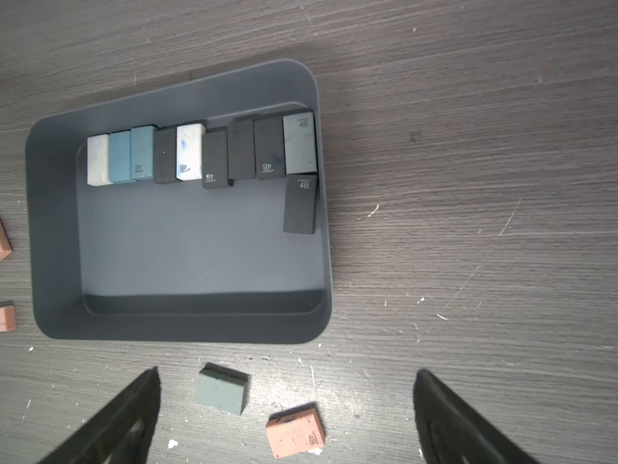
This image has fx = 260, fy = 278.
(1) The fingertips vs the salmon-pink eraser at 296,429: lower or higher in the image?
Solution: higher
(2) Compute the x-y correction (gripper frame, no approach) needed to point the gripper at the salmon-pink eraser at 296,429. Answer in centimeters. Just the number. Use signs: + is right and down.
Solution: 0.2, 14.1
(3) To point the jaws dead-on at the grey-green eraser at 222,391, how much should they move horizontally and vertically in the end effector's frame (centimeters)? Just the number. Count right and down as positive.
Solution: -6.2, 13.1
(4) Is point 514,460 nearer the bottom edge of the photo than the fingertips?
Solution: yes
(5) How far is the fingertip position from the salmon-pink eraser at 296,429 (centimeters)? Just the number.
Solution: 15.3
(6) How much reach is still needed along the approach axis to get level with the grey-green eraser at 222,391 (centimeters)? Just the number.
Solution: 8.4
